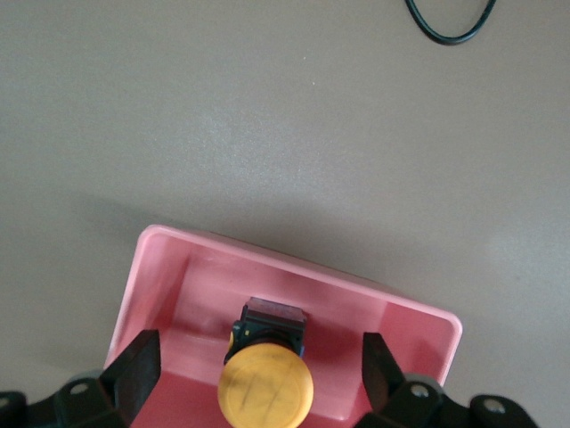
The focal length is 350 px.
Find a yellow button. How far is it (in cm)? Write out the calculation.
Pixel: (265, 382)
Edge pixels: (218, 385), (313, 385)
Apparent span = 313 - 218 = 95 px
Actual span: about 3.8 cm
Depth = focal length * actual span / apparent span = 350 * 3.8 / 95 = 14.0 cm
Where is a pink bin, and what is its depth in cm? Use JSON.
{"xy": [192, 280], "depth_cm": 21.5}
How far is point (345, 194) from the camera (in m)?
0.22
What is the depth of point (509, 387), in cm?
22.6
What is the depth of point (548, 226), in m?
0.22
